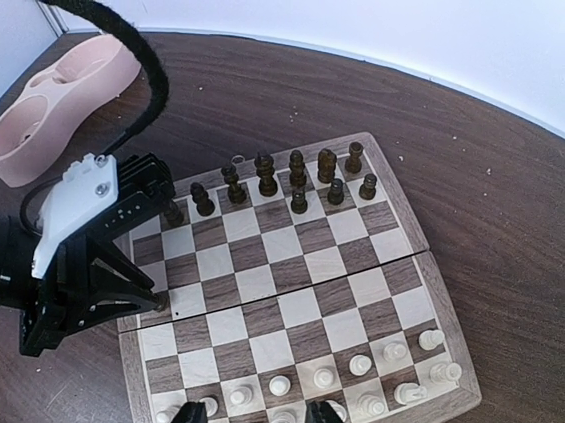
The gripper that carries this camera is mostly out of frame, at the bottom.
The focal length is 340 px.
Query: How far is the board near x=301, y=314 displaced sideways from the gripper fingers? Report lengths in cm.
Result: right 3.9 centimetres
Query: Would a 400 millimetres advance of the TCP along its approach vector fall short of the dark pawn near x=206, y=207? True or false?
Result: false
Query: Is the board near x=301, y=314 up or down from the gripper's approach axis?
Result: down
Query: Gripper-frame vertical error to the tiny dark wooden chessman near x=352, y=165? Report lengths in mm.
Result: up 25 millimetres
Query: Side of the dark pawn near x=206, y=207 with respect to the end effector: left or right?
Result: left
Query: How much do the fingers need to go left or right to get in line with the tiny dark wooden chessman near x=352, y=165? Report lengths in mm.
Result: right 96 millimetres
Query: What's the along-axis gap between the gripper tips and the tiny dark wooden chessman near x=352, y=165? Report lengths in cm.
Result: ~25.0 centimetres
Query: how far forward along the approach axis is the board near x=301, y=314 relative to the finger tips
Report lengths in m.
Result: ~0.158 metres
